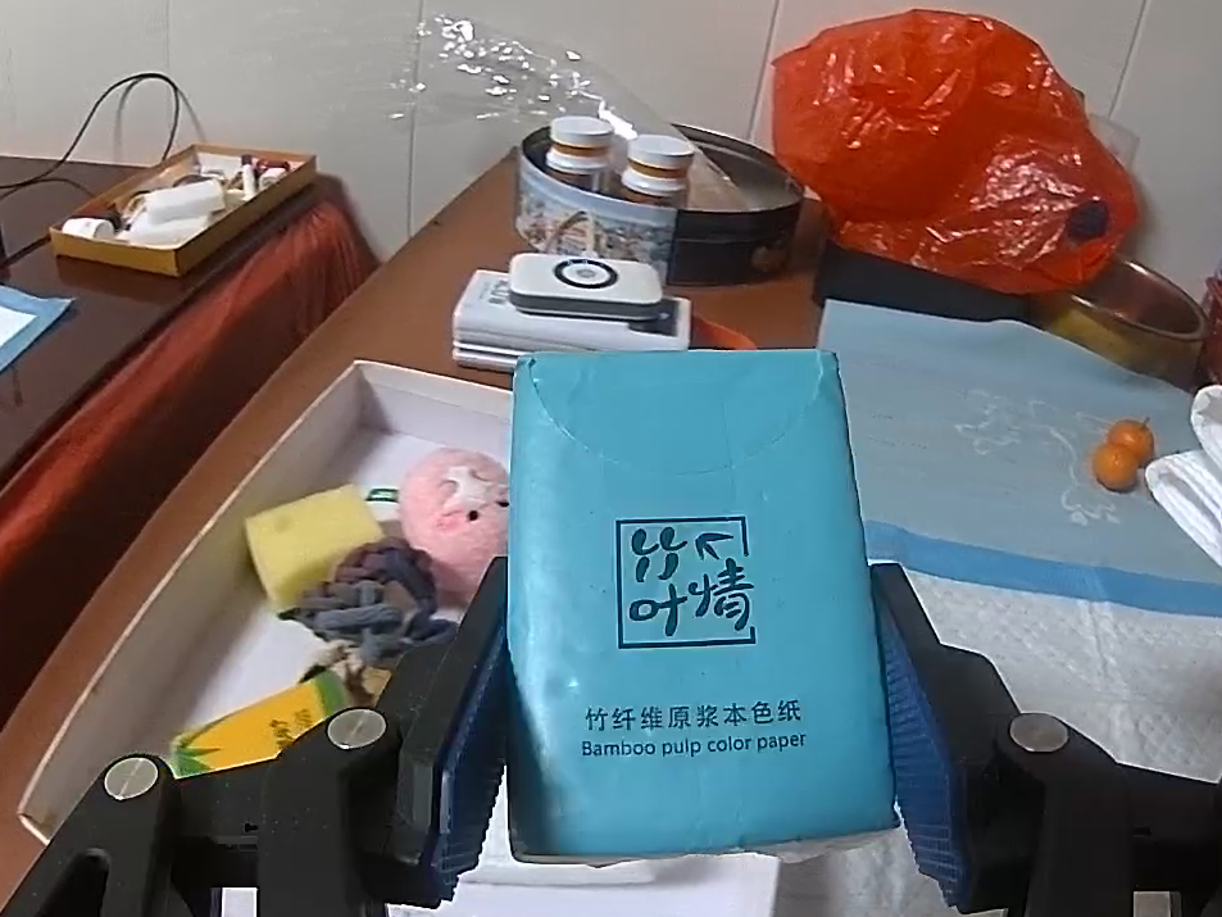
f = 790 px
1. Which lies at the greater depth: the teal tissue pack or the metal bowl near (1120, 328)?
Of the teal tissue pack and the metal bowl near (1120, 328), the one sitting further away is the metal bowl.
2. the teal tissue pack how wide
A gripper closing on the teal tissue pack needs an opening of about 4.7 cm.
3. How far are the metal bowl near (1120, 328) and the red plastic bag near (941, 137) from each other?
The segment joining the metal bowl near (1120, 328) and the red plastic bag near (941, 137) has a length of 22.0 cm.
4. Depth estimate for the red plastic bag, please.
In camera coordinates, the red plastic bag has a depth of 57.6 cm.
